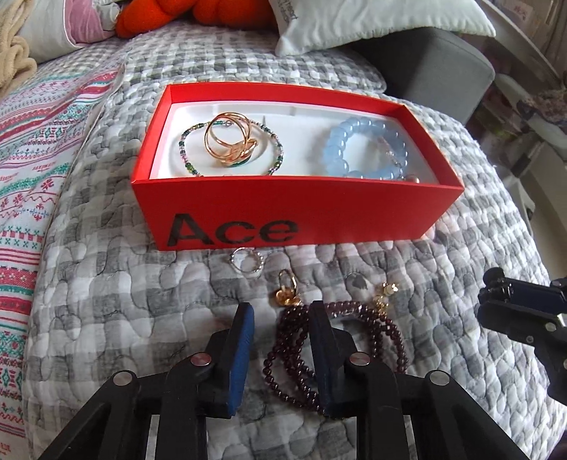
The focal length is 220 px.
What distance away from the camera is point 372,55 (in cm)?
40.0

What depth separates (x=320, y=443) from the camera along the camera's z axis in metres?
0.097

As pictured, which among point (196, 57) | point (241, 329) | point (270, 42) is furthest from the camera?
point (270, 42)

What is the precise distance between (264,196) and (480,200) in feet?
0.818

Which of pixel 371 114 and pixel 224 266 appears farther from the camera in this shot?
pixel 371 114

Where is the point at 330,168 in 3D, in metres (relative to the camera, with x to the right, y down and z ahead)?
(0.026, -0.039, 0.141)

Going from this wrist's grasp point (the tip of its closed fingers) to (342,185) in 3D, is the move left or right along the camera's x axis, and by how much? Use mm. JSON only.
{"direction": "right", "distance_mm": 26}

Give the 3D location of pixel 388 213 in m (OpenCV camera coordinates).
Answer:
(0.060, -0.014, 0.141)

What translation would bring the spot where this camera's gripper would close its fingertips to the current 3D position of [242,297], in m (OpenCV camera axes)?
(-0.022, -0.004, 0.004)

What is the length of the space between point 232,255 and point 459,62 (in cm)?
45.7

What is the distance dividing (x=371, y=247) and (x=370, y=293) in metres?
0.033

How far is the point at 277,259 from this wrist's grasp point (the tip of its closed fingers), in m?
0.031

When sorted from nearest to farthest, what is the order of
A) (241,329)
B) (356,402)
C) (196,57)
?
(356,402), (241,329), (196,57)

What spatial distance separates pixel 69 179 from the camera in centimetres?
16.9

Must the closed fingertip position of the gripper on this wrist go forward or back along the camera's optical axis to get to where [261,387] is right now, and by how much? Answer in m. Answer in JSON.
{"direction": "back", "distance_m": 0.021}

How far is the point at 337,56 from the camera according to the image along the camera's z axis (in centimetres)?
39.1

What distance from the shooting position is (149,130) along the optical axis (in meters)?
0.112

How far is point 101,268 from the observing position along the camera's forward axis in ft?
0.414

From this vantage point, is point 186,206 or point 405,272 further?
point 405,272

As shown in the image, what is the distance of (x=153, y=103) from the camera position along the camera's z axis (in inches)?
8.49

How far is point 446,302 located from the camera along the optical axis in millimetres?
152

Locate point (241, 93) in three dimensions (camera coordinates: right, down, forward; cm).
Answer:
(-2.9, -9.7, 15.6)

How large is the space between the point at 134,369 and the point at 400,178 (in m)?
0.182

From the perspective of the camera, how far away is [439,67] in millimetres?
299

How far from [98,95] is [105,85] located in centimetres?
2.2

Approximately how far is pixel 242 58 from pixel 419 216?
1.145 ft
